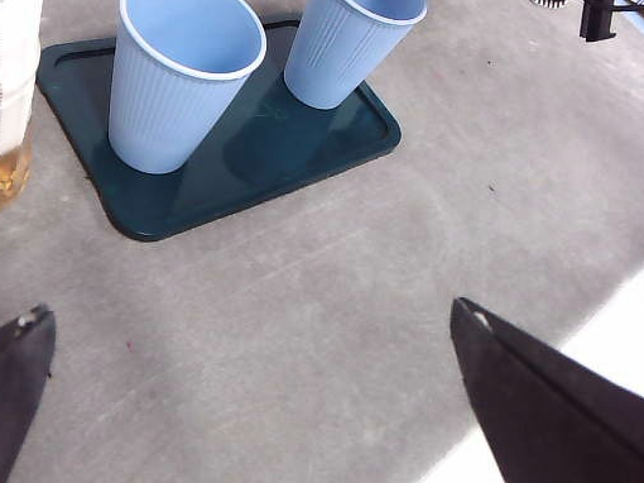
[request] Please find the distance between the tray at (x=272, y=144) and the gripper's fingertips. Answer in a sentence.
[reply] The distance from the fingertips to the tray at (x=272, y=144) is 320 millimeters.
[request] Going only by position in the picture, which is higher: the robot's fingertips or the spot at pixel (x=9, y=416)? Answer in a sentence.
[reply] The robot's fingertips are higher in the picture.
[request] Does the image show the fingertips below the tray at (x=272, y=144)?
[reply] Yes.
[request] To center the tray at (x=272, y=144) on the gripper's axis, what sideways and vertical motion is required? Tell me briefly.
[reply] Move the gripper 13 millimeters right and 57 millimeters down.
